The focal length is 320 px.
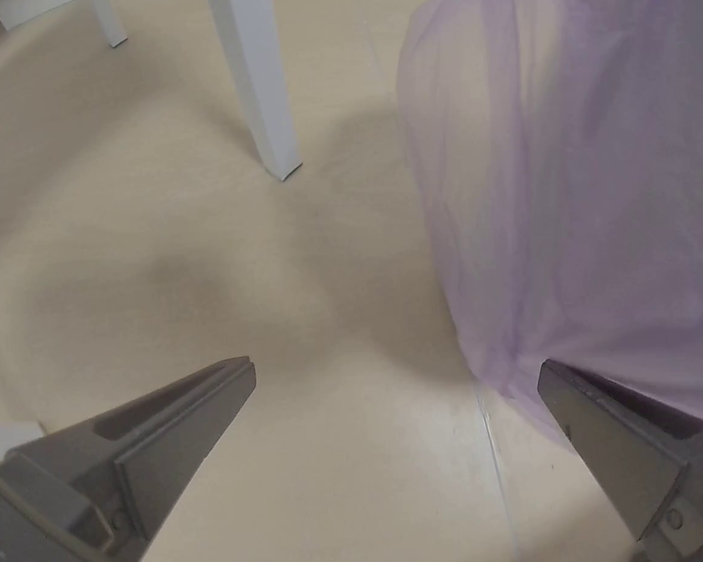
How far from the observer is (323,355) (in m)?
0.23

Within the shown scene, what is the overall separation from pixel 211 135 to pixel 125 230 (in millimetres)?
120

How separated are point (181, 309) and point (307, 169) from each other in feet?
0.51

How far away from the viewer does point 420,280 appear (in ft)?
0.79

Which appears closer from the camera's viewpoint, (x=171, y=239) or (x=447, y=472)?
(x=447, y=472)

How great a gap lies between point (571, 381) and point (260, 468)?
20.8 centimetres

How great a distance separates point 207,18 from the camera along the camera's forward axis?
32.8 cm

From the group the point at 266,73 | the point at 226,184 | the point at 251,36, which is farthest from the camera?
the point at 226,184

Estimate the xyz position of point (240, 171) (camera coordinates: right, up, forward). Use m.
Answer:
(-0.101, 0.094, 0.263)

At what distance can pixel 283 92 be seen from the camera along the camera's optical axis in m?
0.18

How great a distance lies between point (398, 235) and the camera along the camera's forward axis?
25.0 centimetres

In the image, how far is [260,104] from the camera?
176 mm

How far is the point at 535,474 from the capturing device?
203 mm

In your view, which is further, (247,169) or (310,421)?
(247,169)

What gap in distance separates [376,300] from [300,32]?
34.3cm

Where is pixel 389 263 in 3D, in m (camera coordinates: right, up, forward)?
(0.029, 0.013, 0.243)

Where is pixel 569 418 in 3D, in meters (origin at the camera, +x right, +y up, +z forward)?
(0.056, -0.040, 0.072)

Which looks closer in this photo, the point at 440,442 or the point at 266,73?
the point at 266,73

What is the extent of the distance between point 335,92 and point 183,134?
0.16m

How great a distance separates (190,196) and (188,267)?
2.57 inches

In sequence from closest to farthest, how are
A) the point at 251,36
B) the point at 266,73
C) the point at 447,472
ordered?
the point at 251,36, the point at 266,73, the point at 447,472

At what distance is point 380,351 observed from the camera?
0.748 feet

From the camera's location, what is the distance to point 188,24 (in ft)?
1.07
